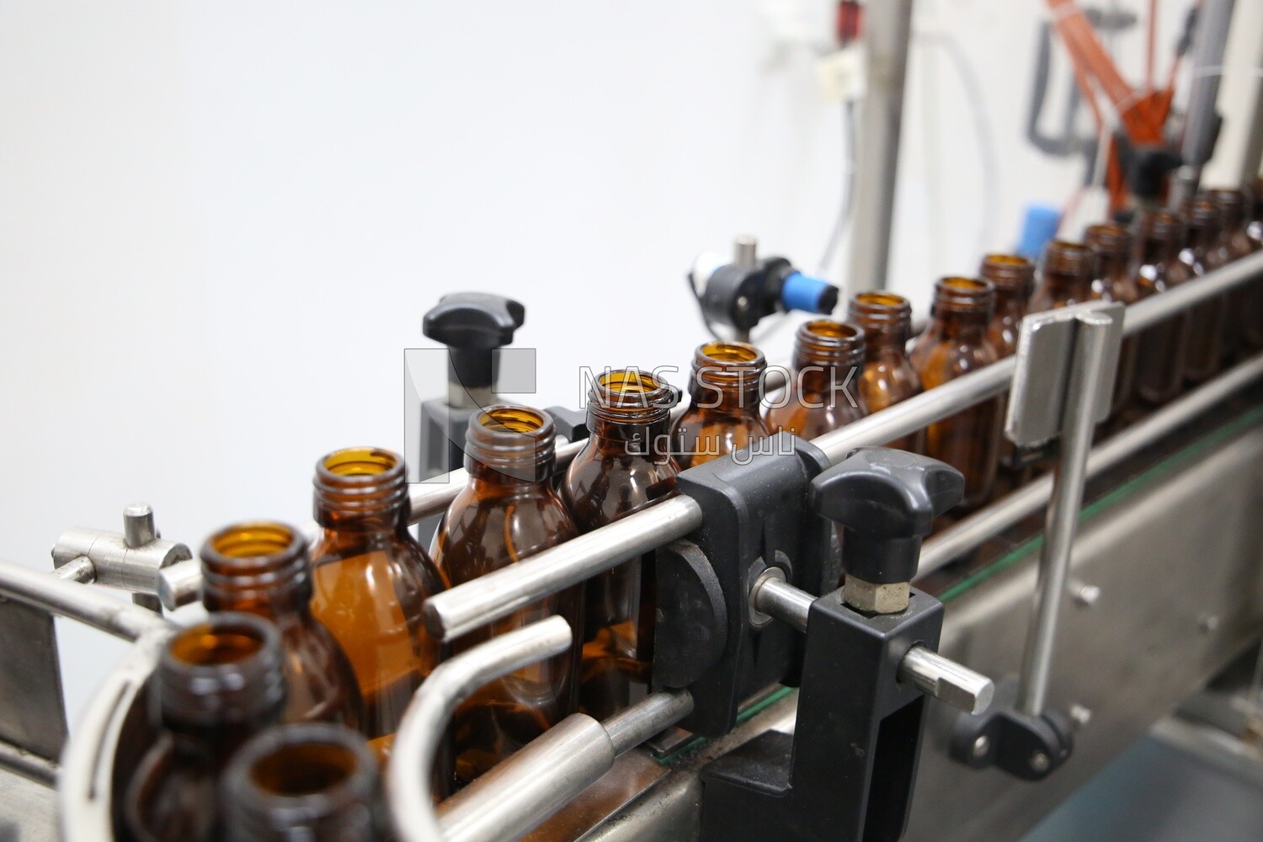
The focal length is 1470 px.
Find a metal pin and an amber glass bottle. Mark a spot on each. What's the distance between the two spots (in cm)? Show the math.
Metal pin: at (946, 679), depth ≈ 40.3 cm
Amber glass bottle: at (498, 541), depth ≈ 42.3 cm
Gap across the image ≈ 13.0 cm
Depth gap = 42.3 - 40.3 = 2.0 cm
Distance = √(gap across the image² + depth gap²) = √(13.0² + 2.0²) = 13.2 cm
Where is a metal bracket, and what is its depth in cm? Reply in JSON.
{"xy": [1043, 416], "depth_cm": 51.6}
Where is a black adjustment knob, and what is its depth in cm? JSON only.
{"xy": [884, 518], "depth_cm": 40.0}
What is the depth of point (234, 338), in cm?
77.2
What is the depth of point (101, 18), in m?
0.66
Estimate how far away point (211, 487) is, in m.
0.80
